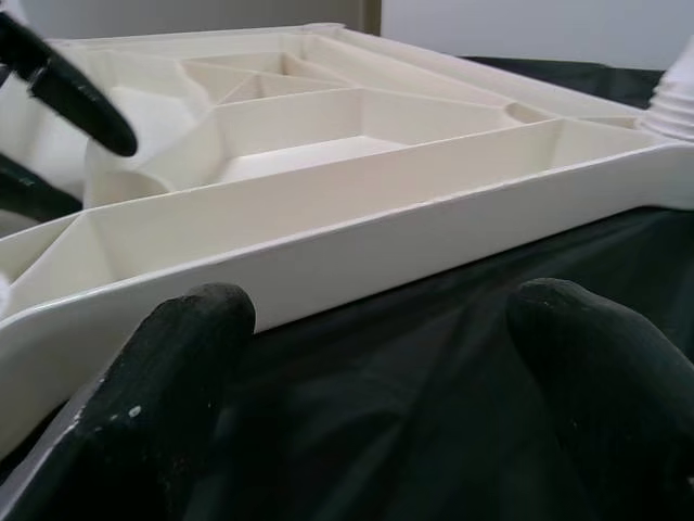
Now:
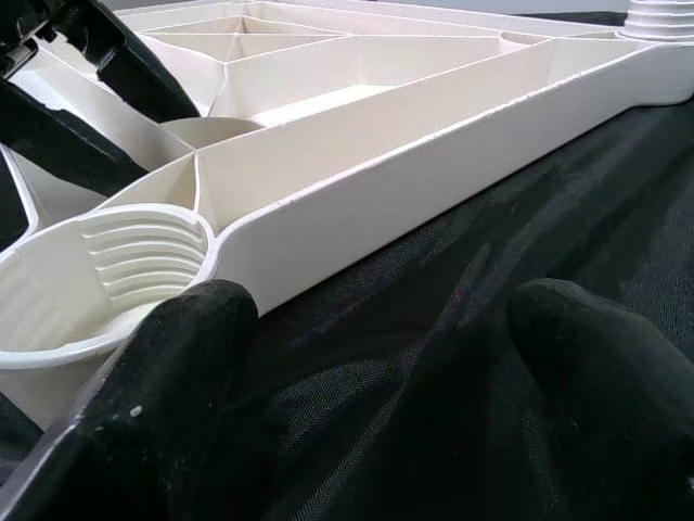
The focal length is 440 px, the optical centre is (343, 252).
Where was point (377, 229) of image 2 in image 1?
[377, 274]
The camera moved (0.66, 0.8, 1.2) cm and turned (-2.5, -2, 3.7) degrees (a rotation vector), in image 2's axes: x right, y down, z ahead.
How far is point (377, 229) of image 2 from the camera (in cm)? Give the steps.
Match in image 1: (377, 274)
Lens distortion: small
Corrected for the turn = (377, 274) rotated by (2.5, 2, -3.7) degrees = (393, 252)
Shift in y = 252 - 229 = 23 px
Pixels from centre = 252 - 252 = 0 px
Depth = (focal length * move down - pixels from centre * move ahead) / shift = (440 * 0.8 - 0 * 1.2) / 23 = (352 - 0) / 23 = 352 / 23 = 15.3 cm
